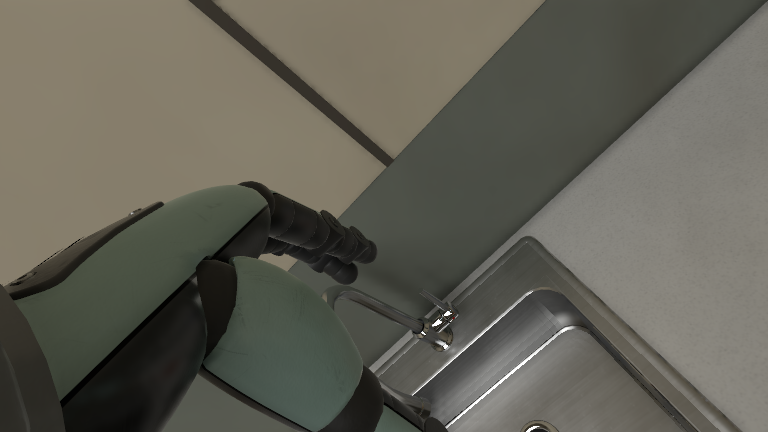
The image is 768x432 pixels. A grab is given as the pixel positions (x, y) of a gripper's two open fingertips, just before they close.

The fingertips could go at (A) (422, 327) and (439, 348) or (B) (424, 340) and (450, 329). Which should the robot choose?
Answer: A

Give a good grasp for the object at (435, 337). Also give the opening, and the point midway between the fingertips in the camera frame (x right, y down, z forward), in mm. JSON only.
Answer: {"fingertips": [[404, 317], [440, 297]], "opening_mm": 81, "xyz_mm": [68, 164, 718]}

